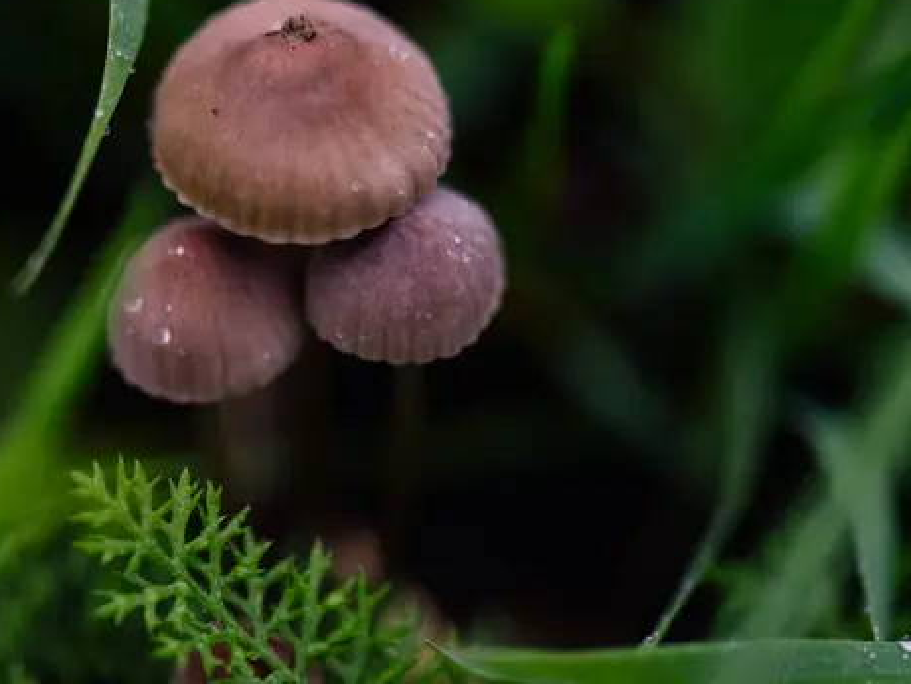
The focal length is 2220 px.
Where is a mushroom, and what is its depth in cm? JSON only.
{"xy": [410, 309], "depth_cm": 13.3}
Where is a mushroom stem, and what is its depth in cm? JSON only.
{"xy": [404, 455], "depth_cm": 15.6}
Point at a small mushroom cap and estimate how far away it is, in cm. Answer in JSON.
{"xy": [299, 119], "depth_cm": 13.0}
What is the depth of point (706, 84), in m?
0.175
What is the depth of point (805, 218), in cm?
16.2
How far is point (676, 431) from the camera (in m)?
0.169
